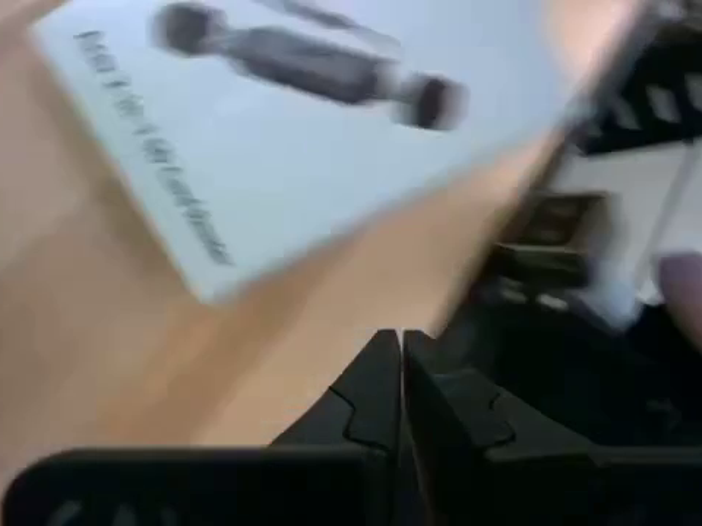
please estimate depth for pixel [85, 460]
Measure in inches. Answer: Approx. 1.4 inches
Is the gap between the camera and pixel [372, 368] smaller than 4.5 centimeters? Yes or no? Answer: No
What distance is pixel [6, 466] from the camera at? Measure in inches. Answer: Approx. 5.6 inches
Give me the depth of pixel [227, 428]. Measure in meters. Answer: Approx. 0.191 meters
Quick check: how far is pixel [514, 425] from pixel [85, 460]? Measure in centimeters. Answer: Approx. 5.0 centimeters
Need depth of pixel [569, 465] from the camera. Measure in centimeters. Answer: Approx. 3.8 centimeters
